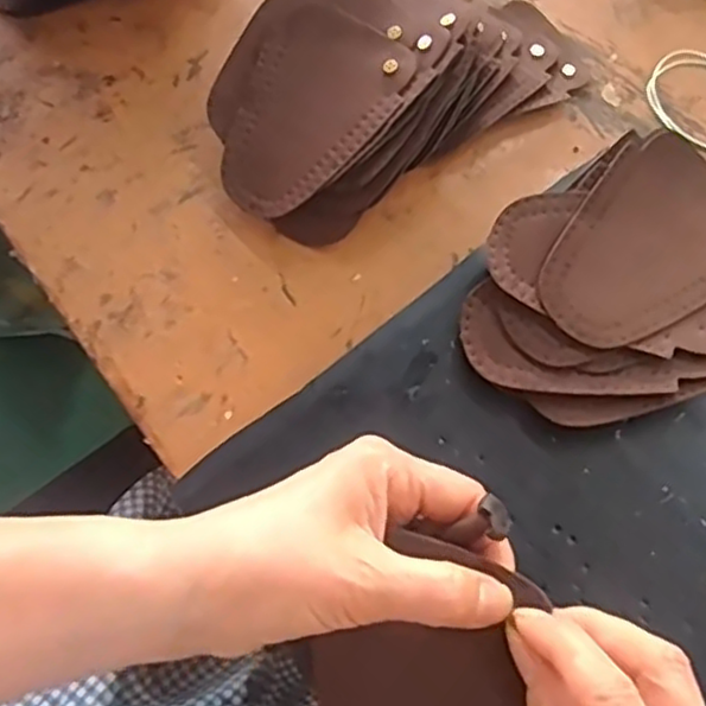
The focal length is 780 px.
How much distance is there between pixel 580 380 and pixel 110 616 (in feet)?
0.74

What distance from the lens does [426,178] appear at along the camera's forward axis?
1.507 feet

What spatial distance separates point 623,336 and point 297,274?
18.2cm

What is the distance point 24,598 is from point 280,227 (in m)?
0.23

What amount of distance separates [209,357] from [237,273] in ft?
0.16

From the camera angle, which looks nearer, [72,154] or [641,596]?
[641,596]

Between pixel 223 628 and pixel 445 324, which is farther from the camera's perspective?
pixel 445 324

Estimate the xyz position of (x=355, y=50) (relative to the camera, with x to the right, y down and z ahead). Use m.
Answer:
(0.001, -0.173, 0.429)

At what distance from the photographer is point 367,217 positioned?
454 millimetres

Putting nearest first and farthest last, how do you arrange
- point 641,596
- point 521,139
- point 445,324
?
point 641,596 → point 445,324 → point 521,139

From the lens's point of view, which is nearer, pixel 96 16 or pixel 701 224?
pixel 701 224

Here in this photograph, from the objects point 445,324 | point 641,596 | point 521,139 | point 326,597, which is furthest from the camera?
point 521,139

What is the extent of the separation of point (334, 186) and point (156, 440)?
0.16m

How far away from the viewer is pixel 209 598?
0.28m

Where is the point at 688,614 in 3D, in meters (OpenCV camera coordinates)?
(0.157, 0.120, 0.366)

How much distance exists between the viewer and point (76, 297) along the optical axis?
443mm

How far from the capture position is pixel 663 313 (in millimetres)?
376

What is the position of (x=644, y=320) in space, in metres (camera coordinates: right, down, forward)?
(0.146, -0.016, 0.376)

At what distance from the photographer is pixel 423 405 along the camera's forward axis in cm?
40.0

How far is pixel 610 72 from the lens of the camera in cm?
47.6

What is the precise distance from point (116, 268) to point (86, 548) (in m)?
0.19

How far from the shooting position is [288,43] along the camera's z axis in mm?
441

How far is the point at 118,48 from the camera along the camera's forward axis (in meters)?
0.49
